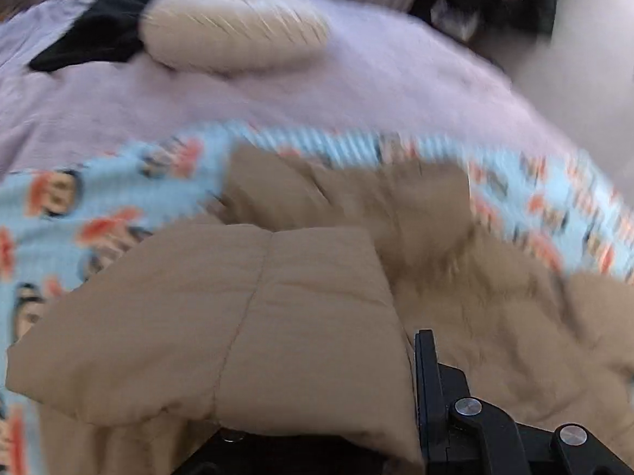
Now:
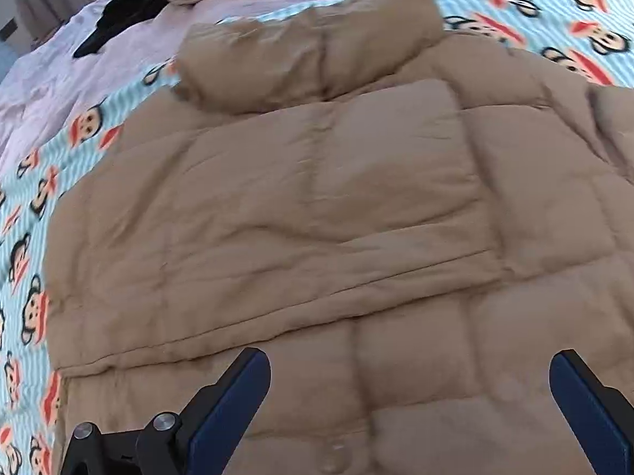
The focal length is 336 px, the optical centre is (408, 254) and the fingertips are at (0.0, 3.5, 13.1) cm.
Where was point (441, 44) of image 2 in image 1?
[475, 240]
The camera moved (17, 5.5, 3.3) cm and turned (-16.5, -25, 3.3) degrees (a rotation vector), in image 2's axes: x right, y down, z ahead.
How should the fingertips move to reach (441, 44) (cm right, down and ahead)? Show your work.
Match in image 1: (475, 240)
Lens distortion: significant, but it mostly cancels in the depth
Without the rotation = (475, 240) rotated by (16.5, 25, -3.3) degrees = (663, 112)
Disparity in x = 663 - 441 = 222 px
Pixels from centre = 663 - 408 = 255 px
Depth = (focal length * move right - pixels from centre * move ahead) / disparity = (336 * 17 - 255 * 3.3) / 222 = (5712 - 841.5) / 222 = 4870.5 / 222 = 21.9 cm
Right of the camera ~ 2.5 cm
Down from the camera ~ -16.0 cm
From the fingertips = (right, down, depth) - fingertips = (2.5, -16.0, 21.9) - (0.0, 3.5, 13.1) = (2.5, -19.5, 8.8) cm
Would closing now pinch that exact spot? no
